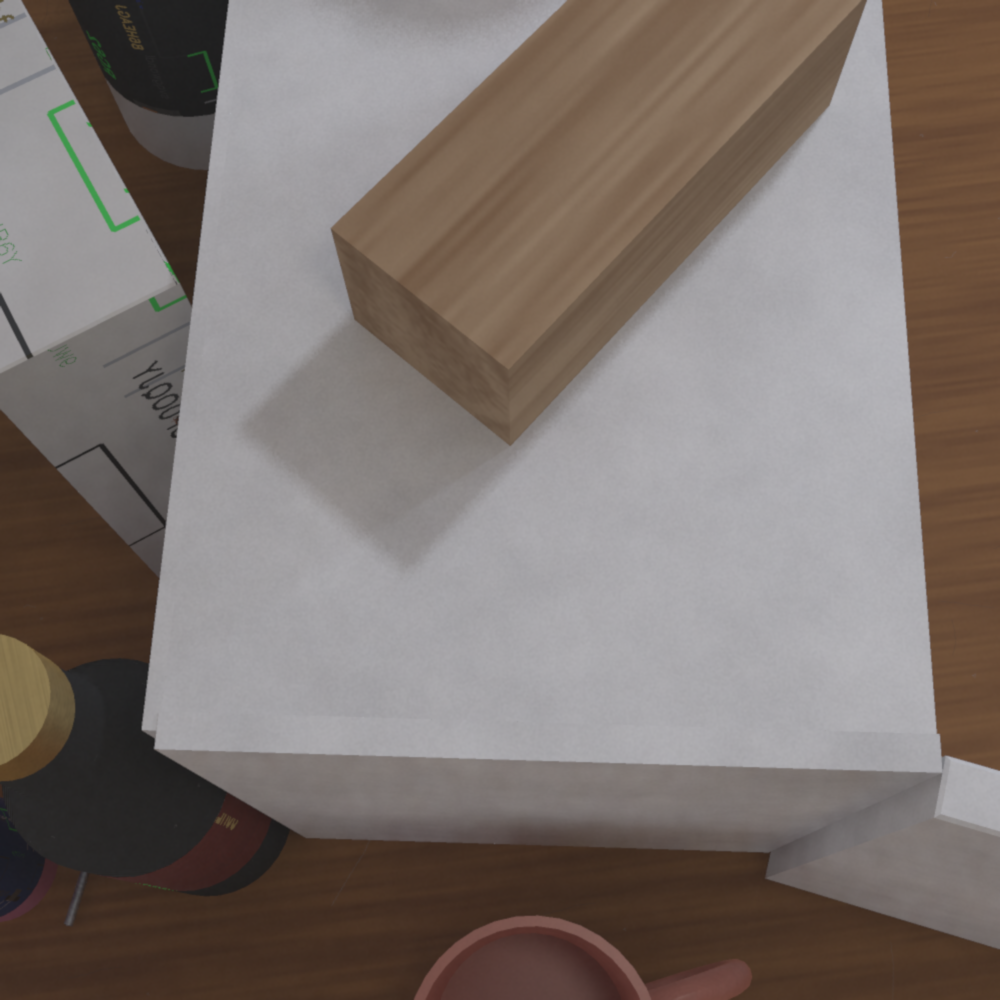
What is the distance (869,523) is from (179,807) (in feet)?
0.65

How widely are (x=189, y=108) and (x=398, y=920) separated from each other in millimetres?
338

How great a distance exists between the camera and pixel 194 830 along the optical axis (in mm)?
381

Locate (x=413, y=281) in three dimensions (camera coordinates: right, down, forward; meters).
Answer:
(-0.019, -0.047, 0.286)

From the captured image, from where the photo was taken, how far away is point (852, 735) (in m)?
0.30

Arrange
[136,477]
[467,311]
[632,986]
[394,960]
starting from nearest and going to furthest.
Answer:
1. [467,311]
2. [632,986]
3. [136,477]
4. [394,960]

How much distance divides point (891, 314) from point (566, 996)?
0.28 metres

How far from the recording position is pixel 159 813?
360 millimetres

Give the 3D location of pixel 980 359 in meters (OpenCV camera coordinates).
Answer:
(0.203, -0.059, 0.565)

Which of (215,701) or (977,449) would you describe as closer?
(215,701)

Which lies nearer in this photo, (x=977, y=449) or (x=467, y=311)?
(x=467, y=311)

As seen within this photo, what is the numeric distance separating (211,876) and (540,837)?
114 millimetres

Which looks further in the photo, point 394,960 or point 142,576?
point 142,576

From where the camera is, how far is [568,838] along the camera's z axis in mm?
473

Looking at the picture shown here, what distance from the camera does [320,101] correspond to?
13.91 inches

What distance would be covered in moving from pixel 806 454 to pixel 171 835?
0.20m

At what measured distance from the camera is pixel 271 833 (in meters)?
0.47

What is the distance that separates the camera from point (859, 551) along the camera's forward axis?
1.018ft

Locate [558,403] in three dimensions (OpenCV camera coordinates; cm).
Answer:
(1.4, -2.3, 32.4)

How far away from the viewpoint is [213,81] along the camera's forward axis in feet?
1.79

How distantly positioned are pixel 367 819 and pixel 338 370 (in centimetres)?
17.0

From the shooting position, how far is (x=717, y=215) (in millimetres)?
333

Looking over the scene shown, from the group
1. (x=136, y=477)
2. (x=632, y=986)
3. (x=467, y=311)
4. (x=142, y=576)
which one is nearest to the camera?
(x=467, y=311)
